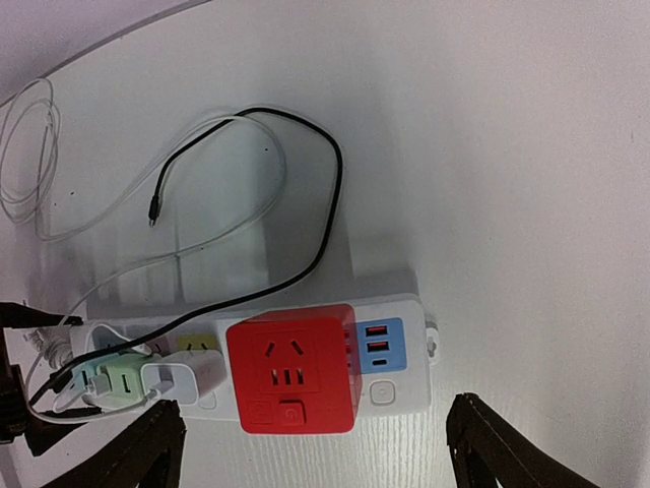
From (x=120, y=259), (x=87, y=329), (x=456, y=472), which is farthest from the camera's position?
(x=120, y=259)

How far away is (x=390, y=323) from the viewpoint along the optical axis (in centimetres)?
20.6

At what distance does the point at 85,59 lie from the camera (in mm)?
317

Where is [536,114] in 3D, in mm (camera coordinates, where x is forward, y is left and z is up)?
(223, -171, 102)

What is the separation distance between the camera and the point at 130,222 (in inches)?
11.09

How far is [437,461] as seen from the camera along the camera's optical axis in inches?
8.67

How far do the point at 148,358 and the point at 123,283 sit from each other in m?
0.106

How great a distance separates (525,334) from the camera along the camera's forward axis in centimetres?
21.6

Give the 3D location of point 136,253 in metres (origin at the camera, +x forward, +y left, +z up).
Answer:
(0.278, 0.159, -0.008)

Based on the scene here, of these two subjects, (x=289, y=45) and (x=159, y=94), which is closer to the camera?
(x=289, y=45)

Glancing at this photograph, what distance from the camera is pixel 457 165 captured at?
0.766ft

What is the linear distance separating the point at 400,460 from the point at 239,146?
274 millimetres

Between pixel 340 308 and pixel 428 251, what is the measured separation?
0.083 meters

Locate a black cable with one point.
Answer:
[327,230]

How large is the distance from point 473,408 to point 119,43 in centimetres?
44.4

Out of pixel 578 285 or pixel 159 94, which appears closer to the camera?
pixel 578 285

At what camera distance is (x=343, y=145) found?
0.250 m

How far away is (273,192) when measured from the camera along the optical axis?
0.845 feet

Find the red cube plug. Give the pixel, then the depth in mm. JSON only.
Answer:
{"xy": [295, 371], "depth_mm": 156}
